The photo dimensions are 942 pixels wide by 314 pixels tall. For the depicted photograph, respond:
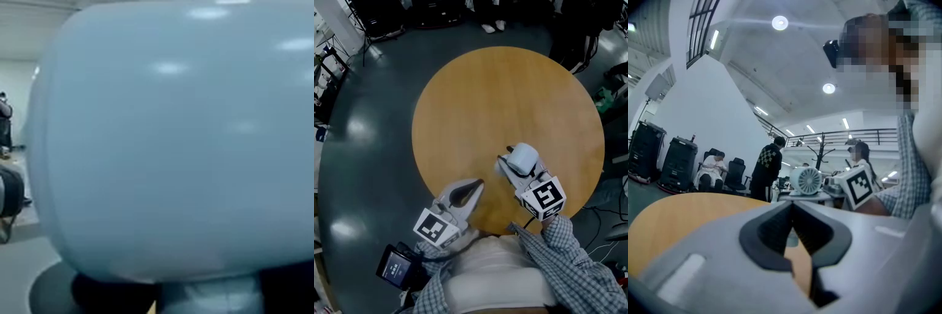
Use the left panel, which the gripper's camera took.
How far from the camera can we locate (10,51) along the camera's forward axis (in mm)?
4870

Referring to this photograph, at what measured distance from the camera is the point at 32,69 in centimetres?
582.9

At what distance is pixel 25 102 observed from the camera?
5.971 m

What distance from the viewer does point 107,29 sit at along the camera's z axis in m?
0.058

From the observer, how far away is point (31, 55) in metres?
5.388
